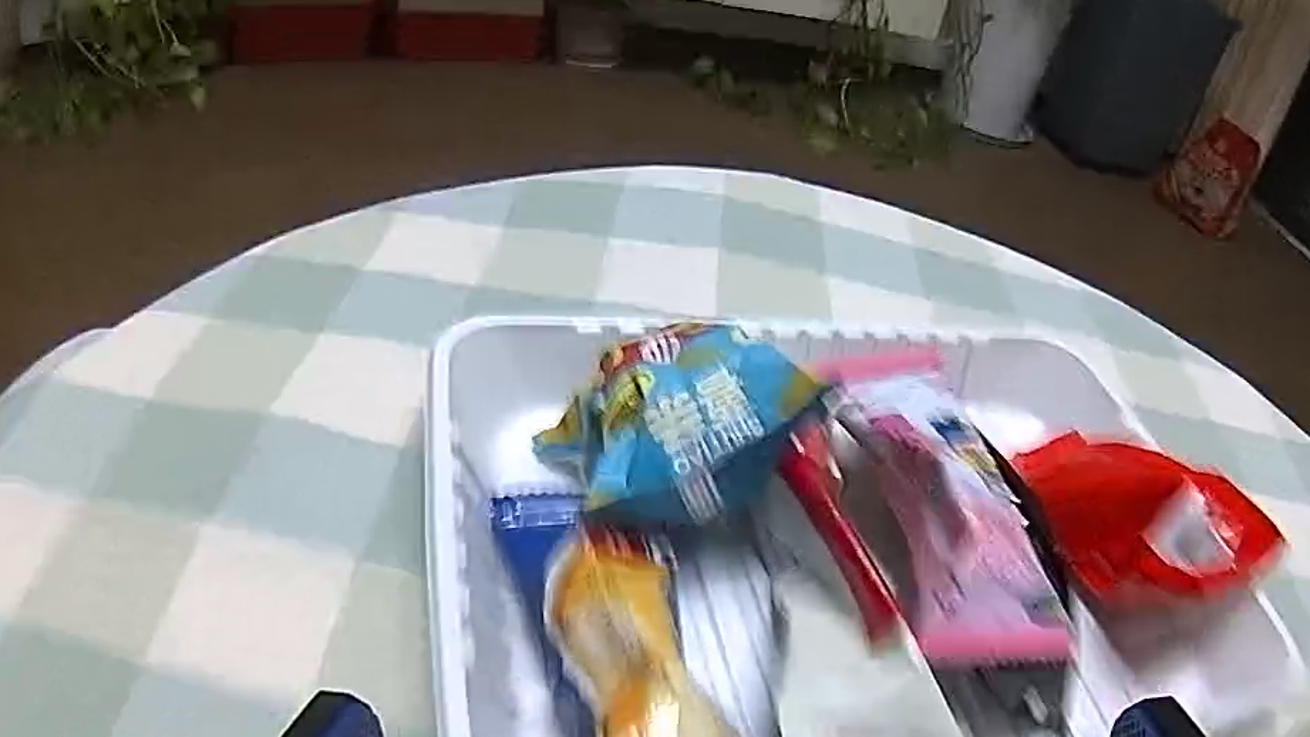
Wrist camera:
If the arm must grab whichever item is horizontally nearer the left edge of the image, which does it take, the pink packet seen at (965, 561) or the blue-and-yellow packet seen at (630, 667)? the blue-and-yellow packet
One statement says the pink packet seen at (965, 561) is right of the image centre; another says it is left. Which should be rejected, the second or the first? the second
